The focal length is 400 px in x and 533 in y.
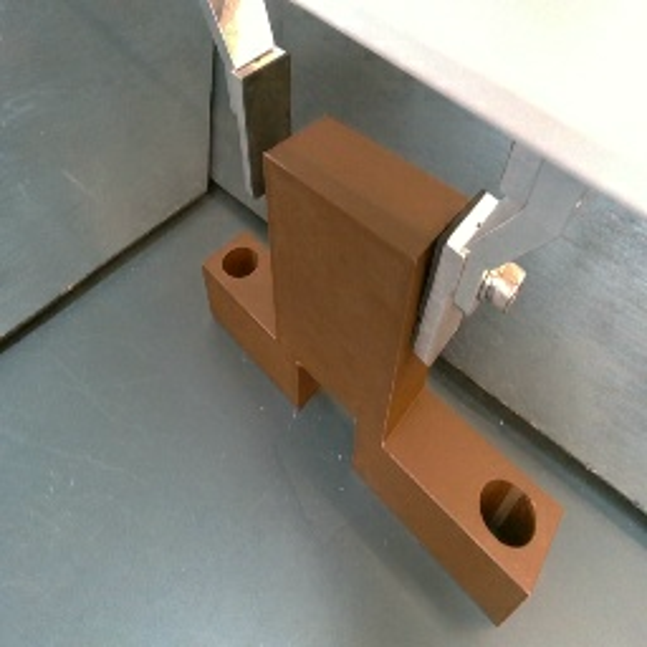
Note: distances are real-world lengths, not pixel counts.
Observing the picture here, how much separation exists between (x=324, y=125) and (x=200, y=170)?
15.7 cm

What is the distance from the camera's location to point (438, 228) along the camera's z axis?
110 mm

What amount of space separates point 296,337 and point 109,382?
0.361 ft

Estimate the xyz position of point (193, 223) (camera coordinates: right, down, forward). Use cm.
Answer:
(-8.5, -5.4, 27.6)

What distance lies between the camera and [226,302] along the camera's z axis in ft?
0.675

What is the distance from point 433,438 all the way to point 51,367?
0.649 feet

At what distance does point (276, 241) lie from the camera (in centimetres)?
14.6

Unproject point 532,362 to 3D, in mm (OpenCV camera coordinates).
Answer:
(101, 13, 184)

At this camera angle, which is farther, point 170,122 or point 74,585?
point 170,122

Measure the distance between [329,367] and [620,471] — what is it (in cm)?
12.8

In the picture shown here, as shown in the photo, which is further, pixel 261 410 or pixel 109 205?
pixel 109 205

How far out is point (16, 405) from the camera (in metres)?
0.199

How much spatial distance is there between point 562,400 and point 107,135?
0.915 ft

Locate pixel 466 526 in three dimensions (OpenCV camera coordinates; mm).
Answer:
(52, 52, 137)

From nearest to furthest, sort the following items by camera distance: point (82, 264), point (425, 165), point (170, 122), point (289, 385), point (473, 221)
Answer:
point (473, 221)
point (289, 385)
point (425, 165)
point (82, 264)
point (170, 122)

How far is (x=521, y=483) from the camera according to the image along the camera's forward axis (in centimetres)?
14.5

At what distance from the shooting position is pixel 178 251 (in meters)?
0.261

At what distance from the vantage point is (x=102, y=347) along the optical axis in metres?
0.219

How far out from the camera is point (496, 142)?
19.7 cm

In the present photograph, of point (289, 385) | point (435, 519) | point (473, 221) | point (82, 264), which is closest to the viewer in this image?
point (473, 221)

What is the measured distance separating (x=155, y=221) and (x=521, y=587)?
251 mm

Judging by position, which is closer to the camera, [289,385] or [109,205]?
[289,385]

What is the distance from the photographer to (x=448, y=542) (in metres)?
0.147
